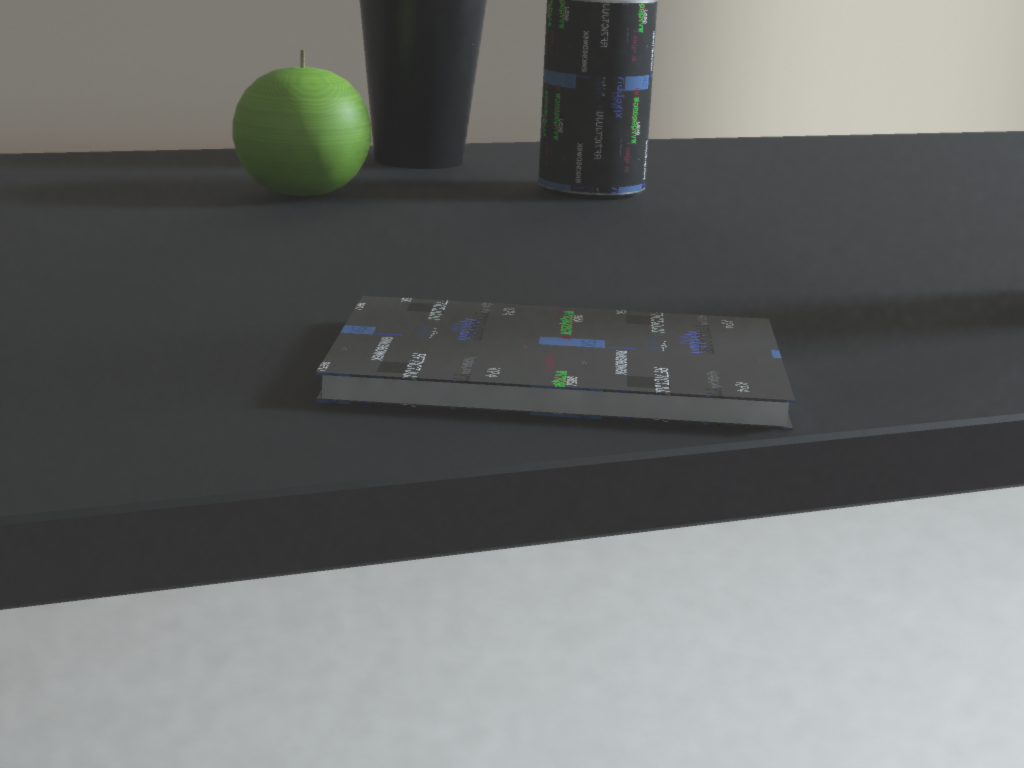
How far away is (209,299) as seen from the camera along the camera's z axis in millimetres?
771

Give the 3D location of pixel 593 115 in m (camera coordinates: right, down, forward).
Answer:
(0.048, -0.159, 1.024)

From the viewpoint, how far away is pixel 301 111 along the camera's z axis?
0.970 metres

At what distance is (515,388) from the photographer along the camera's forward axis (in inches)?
24.73

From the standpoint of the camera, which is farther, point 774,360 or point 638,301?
point 638,301

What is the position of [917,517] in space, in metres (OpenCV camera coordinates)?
(0.725, 0.239, 3.093)

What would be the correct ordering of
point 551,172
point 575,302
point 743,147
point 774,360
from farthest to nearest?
point 743,147 → point 551,172 → point 575,302 → point 774,360

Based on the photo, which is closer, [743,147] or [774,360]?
[774,360]

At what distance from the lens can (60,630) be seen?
98.28 inches

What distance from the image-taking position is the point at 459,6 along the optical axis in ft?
3.568

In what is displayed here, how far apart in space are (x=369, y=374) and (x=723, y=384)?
13.0 cm

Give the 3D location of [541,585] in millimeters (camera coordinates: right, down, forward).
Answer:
(47, 318, 2728)

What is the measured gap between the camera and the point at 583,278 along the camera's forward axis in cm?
84.2

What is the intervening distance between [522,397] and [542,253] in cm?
27.3

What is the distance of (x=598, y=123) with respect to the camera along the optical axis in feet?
3.363

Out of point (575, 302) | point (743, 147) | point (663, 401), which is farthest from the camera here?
point (743, 147)

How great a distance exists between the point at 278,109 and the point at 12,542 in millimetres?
499

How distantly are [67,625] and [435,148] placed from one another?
1.599 meters

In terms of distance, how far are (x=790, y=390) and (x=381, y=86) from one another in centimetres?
54.6

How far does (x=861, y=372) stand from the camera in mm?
703

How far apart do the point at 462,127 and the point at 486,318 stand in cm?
43.7

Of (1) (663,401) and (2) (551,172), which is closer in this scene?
(1) (663,401)

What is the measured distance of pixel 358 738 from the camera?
2.228m
